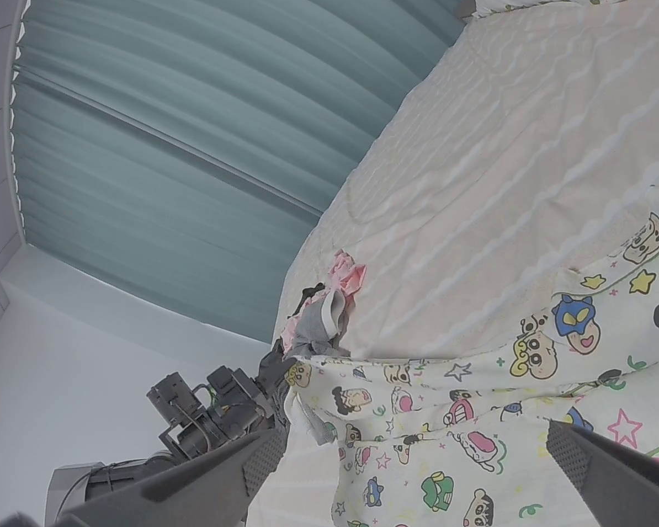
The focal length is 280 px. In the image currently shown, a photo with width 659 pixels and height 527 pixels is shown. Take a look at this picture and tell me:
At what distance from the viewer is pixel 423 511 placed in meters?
0.235

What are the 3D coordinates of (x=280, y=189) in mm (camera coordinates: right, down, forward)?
(-306, -446, 1751)

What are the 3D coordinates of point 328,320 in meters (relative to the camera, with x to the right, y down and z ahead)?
(-0.005, 0.125, 0.633)

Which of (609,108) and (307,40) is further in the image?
(307,40)

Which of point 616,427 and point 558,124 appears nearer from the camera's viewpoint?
point 616,427

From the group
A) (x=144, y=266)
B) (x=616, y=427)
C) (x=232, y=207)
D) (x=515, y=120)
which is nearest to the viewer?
(x=616, y=427)

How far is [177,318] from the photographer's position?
2623mm

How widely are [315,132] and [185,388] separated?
1426 mm

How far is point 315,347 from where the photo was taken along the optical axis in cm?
64.1

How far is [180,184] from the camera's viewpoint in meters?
1.773

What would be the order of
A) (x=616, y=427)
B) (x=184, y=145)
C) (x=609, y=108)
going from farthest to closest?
(x=184, y=145)
(x=609, y=108)
(x=616, y=427)

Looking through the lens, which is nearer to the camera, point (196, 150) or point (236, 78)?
point (236, 78)

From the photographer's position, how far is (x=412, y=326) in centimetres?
41.2

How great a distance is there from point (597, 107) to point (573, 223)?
174 millimetres

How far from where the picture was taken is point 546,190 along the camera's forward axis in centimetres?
26.9

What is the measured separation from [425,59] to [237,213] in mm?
1413

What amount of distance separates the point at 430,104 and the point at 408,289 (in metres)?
0.642

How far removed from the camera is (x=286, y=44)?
4.005 ft

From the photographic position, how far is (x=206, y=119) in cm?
150.0

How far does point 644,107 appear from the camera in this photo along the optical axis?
0.542 ft

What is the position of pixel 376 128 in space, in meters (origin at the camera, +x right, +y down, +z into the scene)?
(0.223, -0.720, 1.448)

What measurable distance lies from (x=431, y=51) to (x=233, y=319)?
8.310 ft

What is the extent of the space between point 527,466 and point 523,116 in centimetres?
47.6
